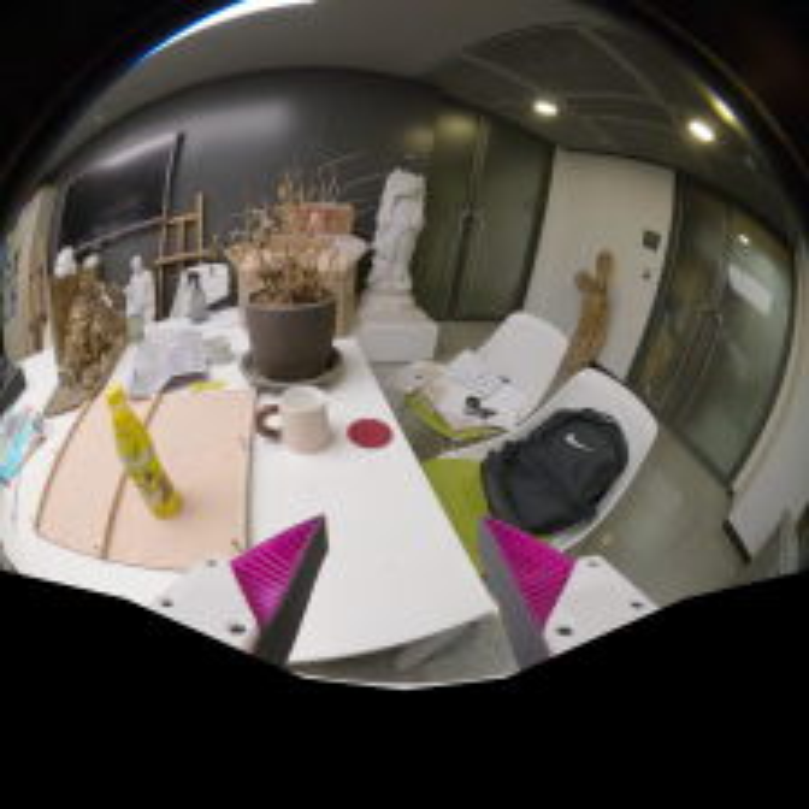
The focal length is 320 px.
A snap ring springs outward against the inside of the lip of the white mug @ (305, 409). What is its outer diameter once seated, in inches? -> 3.0 inches
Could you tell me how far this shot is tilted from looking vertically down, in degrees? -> 56°
